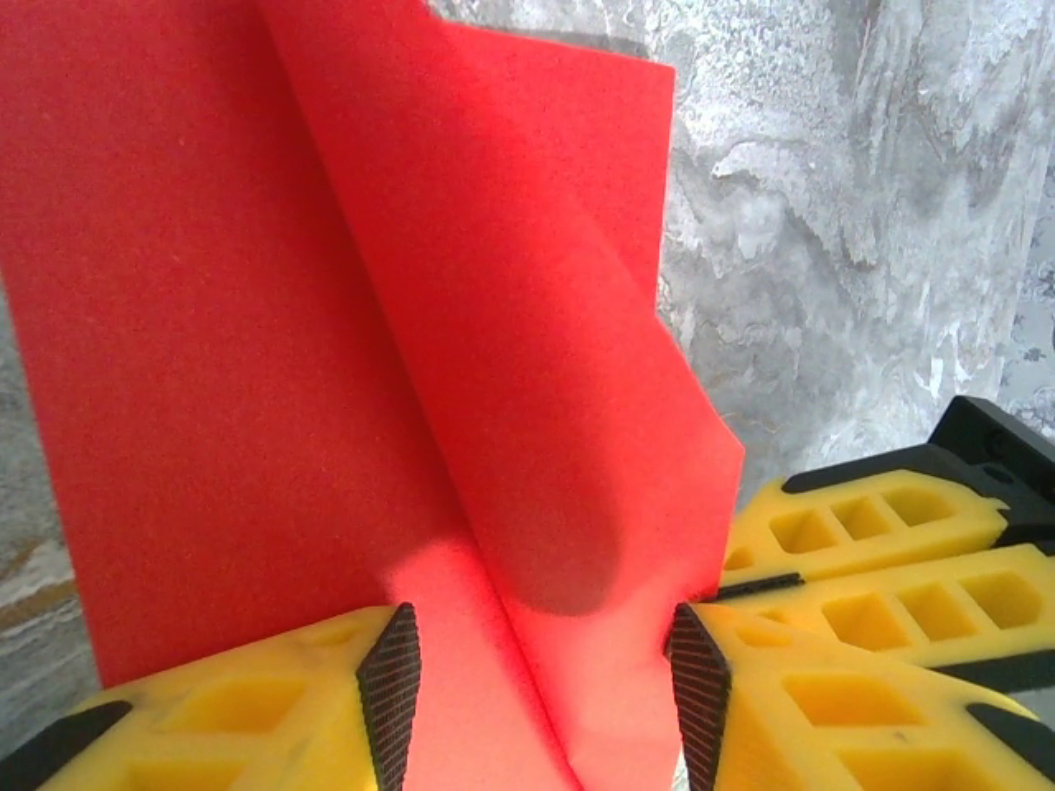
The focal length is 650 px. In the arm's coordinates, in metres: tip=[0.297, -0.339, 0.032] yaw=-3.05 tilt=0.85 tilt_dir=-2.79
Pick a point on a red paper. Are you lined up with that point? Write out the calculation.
Red paper: at (251, 478)
Spot straight below the gripper: (461, 593)
Offset right in the image ≈ -0.031 m
Offset up in the image ≈ 0.029 m
Image right, in the arm's axes = (cos(yaw), sin(yaw)) = (cos(-3.05), sin(-3.05)) = (-0.996, -0.091)
Image up, in the arm's axes = (-sin(yaw), cos(yaw)) = (0.091, -0.996)
Move = offset right × image right + offset up × image up = -0.031 × (-0.996, -0.091) + 0.029 × (0.091, -0.996) = (0.034, -0.026) m
New position = tip + move = (0.297, -0.339) + (0.034, -0.026) = (0.331, -0.365) m
Length of the move = √(0.034² + (-0.026)²) = 0.043 m
Lined up (within 0.02 m)? 0.043 ≥ 0.02, so no
